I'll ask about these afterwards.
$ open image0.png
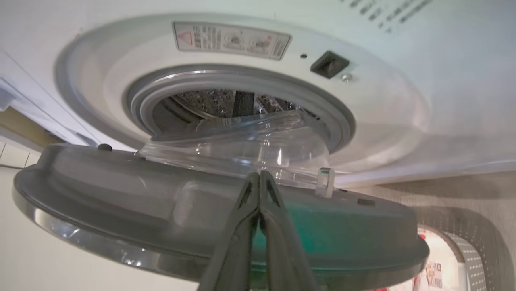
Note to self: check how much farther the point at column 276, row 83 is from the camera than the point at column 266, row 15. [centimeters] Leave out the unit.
7.2
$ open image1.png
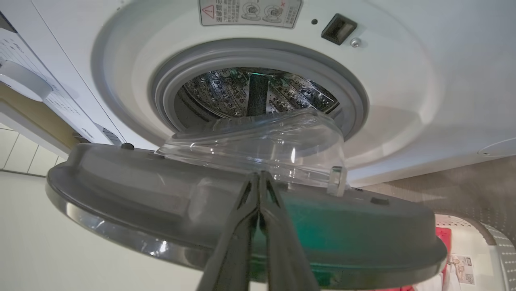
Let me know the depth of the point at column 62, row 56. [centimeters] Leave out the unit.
19.9
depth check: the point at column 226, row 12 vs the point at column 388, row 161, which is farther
point at column 388, row 161
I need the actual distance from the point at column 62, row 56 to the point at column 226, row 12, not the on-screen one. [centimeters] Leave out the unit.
18.8
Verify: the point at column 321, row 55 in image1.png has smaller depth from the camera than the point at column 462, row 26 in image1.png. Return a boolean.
False
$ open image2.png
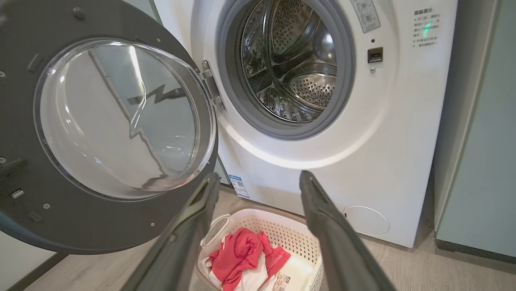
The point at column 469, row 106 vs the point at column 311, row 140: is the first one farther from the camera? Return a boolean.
False
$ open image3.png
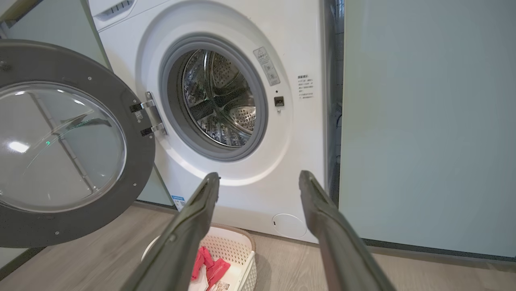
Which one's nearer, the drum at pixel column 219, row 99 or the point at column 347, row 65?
point at column 347, row 65
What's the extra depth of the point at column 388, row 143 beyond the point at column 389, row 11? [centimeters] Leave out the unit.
9.7
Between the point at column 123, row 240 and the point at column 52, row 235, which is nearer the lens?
point at column 52, row 235
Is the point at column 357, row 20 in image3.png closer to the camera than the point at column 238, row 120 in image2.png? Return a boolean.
True
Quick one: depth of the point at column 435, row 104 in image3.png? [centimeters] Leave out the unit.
34.4
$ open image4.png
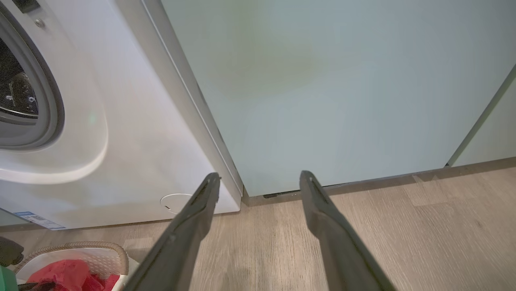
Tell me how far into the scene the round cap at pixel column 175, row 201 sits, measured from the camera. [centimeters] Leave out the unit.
43.2
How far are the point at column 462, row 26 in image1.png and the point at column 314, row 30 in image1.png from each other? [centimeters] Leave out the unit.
10.9
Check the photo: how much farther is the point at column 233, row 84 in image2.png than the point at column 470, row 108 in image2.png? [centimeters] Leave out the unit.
25.9
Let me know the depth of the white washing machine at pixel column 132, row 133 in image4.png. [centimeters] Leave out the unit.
27.6
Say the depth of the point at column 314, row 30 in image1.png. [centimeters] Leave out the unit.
17.0
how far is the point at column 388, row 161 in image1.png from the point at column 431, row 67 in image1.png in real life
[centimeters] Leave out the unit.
29.1
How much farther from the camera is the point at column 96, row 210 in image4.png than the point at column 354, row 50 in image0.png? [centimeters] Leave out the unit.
32.3
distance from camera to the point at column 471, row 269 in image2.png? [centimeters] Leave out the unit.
41.8
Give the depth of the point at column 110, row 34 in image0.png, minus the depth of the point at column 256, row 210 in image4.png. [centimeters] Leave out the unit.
-37.3
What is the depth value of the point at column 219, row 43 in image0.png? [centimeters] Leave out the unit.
14.0
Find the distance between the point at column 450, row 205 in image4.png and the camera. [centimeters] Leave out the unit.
42.1
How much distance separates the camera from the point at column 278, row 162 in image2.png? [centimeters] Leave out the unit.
56.6
